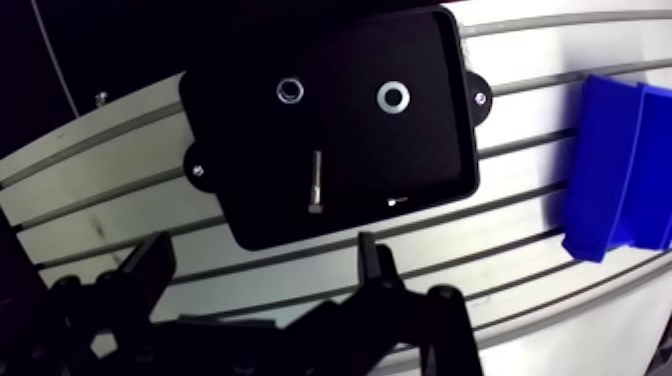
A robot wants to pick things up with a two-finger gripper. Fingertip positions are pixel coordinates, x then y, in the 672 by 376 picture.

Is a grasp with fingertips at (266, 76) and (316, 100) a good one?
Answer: Yes

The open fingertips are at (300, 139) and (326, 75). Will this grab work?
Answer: No

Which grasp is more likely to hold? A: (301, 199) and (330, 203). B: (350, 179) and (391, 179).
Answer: A

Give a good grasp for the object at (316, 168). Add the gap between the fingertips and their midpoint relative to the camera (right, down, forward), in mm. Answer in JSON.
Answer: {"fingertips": [[296, 185], [337, 185]], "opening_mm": 32, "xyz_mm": [-11, -10, 291]}

